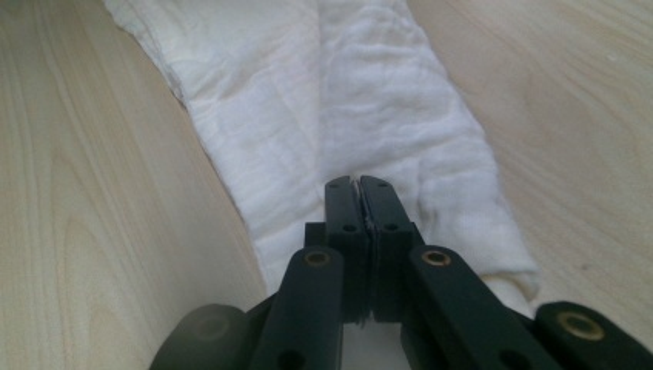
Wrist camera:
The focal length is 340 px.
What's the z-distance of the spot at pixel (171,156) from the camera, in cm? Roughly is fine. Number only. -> 14
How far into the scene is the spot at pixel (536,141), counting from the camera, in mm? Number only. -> 115
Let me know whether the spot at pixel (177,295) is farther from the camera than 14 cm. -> No
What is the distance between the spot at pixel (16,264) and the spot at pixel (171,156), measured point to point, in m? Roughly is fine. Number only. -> 0.07
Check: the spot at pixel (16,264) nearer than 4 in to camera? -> No
